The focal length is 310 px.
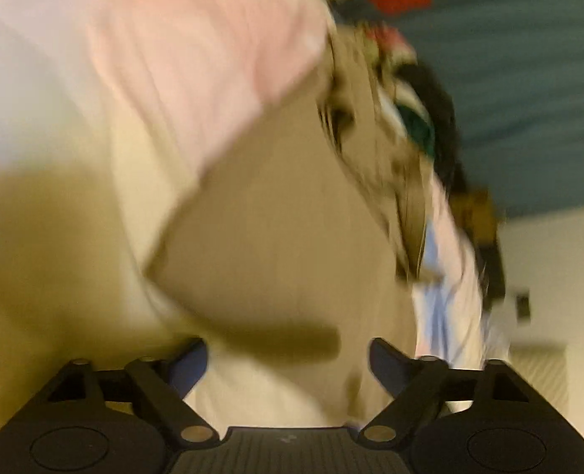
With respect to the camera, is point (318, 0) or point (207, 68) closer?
point (207, 68)

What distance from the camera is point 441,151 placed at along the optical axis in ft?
3.921

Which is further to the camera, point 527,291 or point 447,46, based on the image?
point 527,291

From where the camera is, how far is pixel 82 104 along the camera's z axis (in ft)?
0.278

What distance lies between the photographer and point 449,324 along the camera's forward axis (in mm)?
492

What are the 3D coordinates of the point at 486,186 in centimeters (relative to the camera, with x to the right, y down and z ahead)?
(124.3, -35.5, 170.5)

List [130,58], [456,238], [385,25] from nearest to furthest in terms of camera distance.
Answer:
[130,58] → [456,238] → [385,25]

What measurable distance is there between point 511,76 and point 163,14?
1705mm

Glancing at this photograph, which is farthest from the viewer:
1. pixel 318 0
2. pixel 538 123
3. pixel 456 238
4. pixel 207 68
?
pixel 538 123

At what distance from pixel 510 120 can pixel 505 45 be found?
0.443 meters

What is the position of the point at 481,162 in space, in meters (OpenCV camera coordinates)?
(1.135, -0.477, 1.593)

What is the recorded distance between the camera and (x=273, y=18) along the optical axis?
0.697 ft

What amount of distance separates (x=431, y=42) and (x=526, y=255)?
141.5 centimetres

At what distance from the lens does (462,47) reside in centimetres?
113.4

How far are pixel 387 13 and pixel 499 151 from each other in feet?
3.279

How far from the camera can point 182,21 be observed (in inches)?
5.10

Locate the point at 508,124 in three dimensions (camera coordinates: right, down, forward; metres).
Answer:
(1.189, -0.654, 1.342)

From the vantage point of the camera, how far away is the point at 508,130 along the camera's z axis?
4.471 ft

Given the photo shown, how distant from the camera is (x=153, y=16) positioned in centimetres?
11.2

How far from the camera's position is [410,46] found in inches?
48.28

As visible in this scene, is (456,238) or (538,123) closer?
(456,238)

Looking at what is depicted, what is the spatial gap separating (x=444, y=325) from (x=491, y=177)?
1.629 metres

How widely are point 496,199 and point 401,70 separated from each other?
4.161 ft
